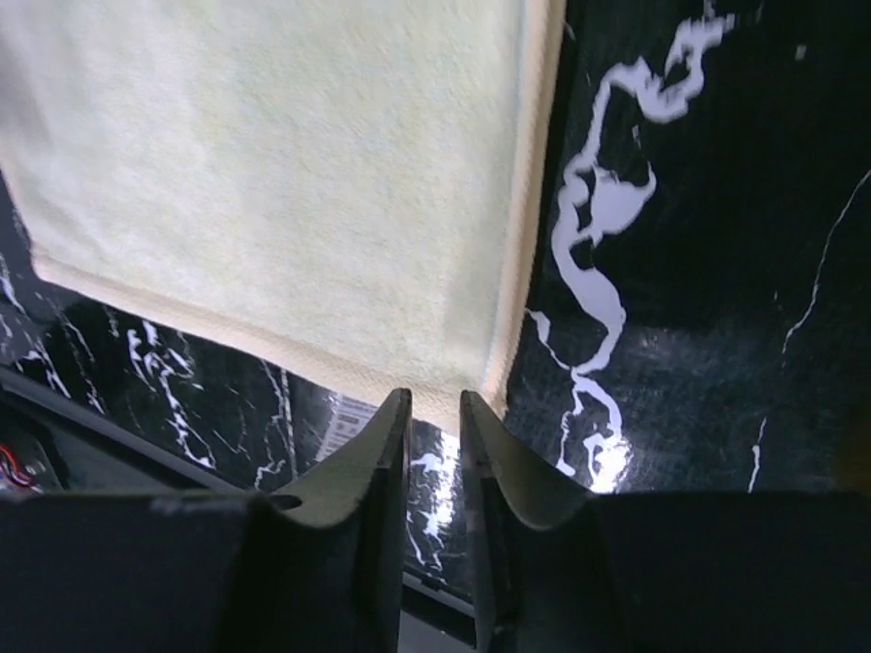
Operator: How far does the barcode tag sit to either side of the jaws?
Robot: left by 3.6 cm
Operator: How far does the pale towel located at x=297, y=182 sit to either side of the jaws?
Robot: left by 4.7 cm
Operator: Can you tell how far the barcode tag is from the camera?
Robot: 23.0 cm
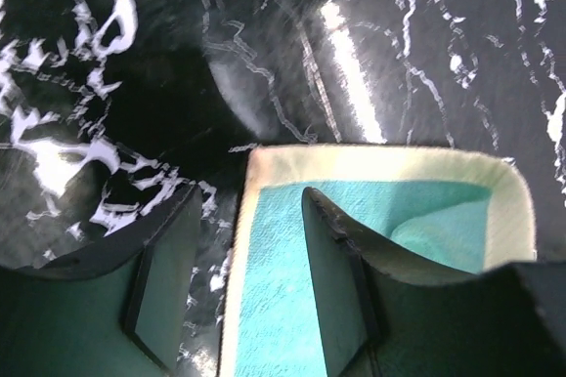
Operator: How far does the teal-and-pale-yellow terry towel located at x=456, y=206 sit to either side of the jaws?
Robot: right by 10.4 cm
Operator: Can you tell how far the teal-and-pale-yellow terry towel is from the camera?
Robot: 19.2 cm
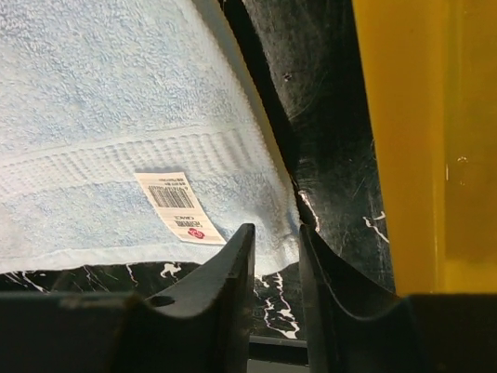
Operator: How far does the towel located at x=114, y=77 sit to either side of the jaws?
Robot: left by 6.2 cm
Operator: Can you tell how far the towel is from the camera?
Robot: 14.0 cm
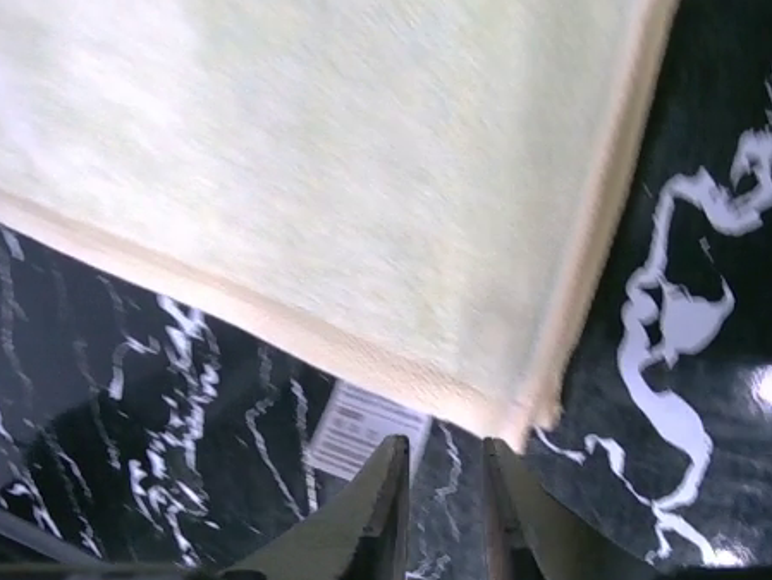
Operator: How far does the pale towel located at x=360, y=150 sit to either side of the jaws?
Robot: left by 2.2 cm
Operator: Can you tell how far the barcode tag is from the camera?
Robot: 22.1 cm
